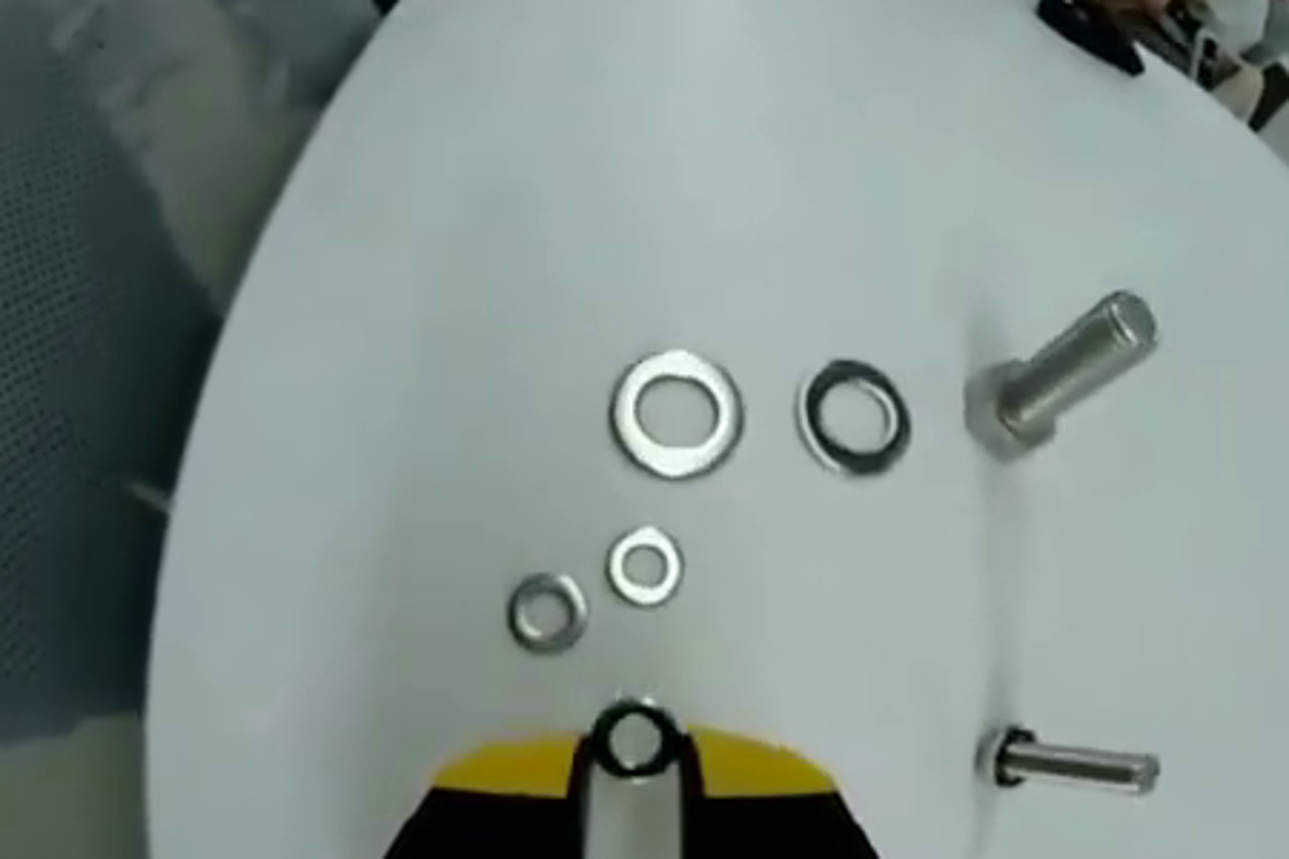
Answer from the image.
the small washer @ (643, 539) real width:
1.9 cm
